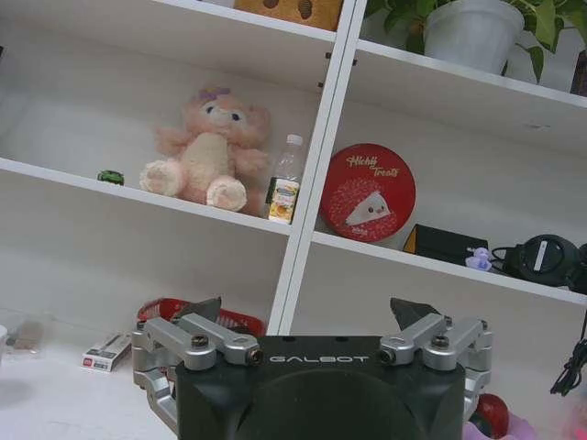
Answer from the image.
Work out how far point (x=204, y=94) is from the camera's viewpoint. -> Around 793 mm
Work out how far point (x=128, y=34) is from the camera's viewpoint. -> Around 771 mm
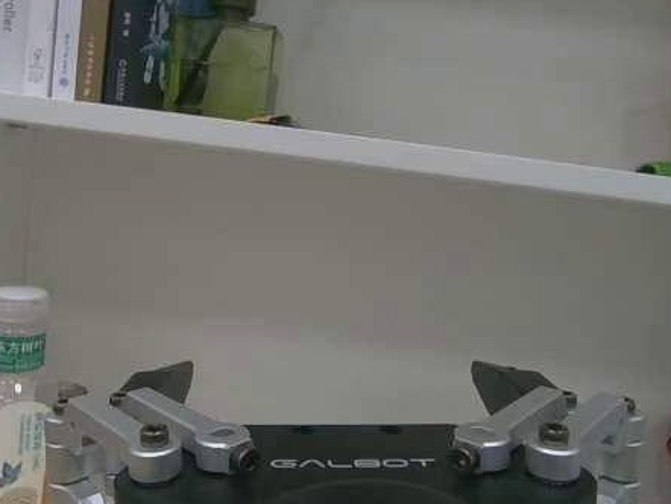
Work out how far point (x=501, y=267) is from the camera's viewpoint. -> Around 656 mm
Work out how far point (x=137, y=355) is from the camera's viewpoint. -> Around 655 mm
